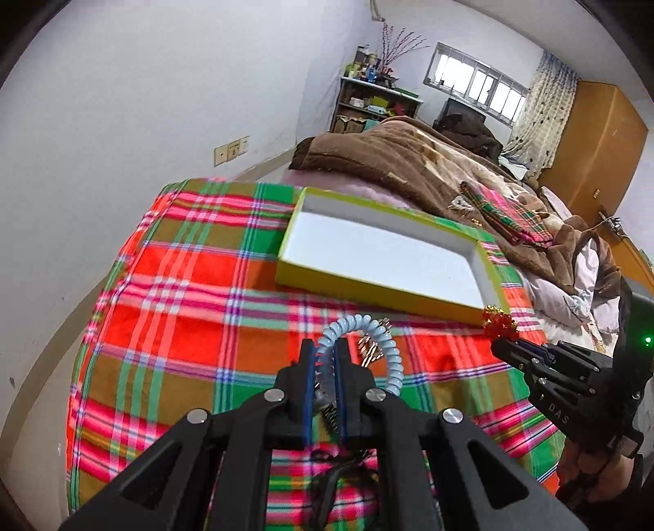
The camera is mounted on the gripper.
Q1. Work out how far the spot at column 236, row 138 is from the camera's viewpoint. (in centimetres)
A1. 101.0

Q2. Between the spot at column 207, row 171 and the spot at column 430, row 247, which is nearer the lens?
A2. spot at column 430, row 247

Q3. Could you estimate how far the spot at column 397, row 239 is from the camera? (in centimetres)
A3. 33.7

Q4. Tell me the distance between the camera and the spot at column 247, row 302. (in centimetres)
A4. 22.0

